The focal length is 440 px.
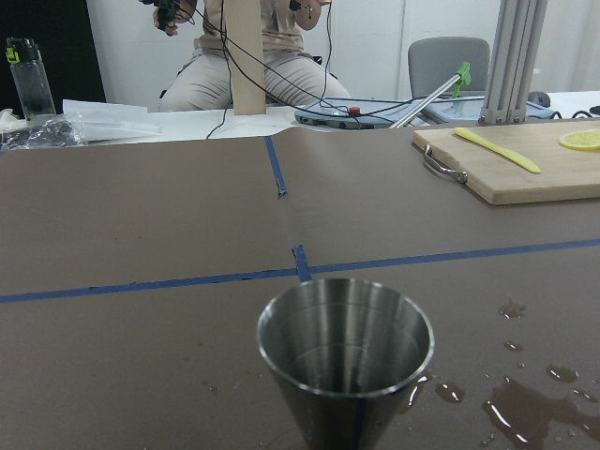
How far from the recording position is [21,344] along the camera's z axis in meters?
0.284

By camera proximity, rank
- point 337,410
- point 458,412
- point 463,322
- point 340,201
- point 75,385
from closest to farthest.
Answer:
1. point 337,410
2. point 458,412
3. point 75,385
4. point 463,322
5. point 340,201

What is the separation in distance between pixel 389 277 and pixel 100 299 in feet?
0.723

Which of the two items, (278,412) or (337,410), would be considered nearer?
(337,410)

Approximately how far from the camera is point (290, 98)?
1.544 m

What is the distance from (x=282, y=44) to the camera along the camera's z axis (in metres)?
1.614

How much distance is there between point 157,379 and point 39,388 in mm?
67

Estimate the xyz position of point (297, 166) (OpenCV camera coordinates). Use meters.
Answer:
(-0.004, -0.080, 0.572)

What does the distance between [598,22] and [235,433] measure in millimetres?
2838

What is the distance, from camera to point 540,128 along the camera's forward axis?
0.646 m

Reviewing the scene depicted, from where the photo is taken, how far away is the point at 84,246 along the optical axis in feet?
1.303

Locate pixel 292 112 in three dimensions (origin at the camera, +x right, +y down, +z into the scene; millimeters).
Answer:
(-25, -339, 1291)

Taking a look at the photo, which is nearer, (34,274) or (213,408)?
(213,408)

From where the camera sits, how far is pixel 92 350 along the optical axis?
278 mm

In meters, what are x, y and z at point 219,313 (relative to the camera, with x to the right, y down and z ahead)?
(-0.057, 0.061, 0.308)

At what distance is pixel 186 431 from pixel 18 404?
3.95 inches

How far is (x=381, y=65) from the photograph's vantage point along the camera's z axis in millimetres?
2593

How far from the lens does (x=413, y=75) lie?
79.91 inches

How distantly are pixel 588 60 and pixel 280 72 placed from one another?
6.010 feet

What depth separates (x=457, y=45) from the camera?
2030 millimetres

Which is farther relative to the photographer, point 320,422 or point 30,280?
point 30,280

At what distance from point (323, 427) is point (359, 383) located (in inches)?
1.13

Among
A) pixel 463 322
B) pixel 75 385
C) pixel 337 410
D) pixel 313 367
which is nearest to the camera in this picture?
pixel 337 410
